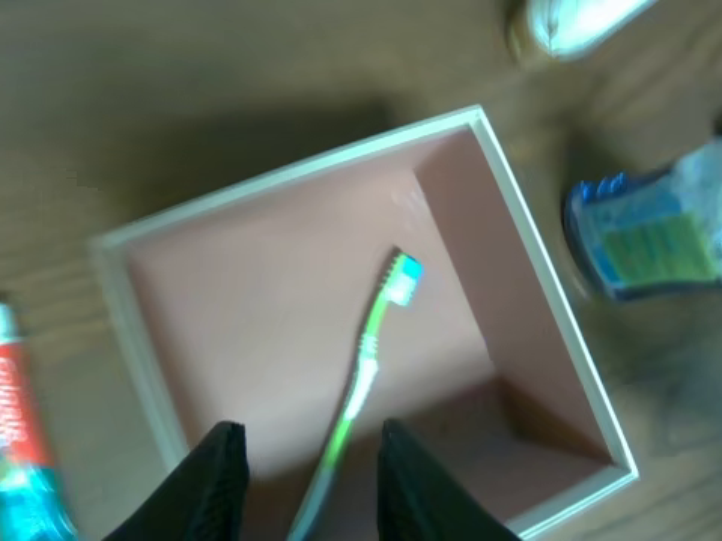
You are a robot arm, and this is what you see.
From the camera's view, which side of the toothpaste tube at pixel x=32, y=519 should I push, right or left, to slide it away from the toothbrush at pixel x=396, y=287? right
Treating the picture as a map oriented with north at the top, which is further south: the toothbrush at pixel x=396, y=287 or the toothpaste tube at pixel x=32, y=519? the toothpaste tube
If paper is unrolled rightward across the image from beyond both, which of the toothpaste tube at pixel x=32, y=519 or the toothbrush at pixel x=396, y=287 vanishes under it second? the toothbrush
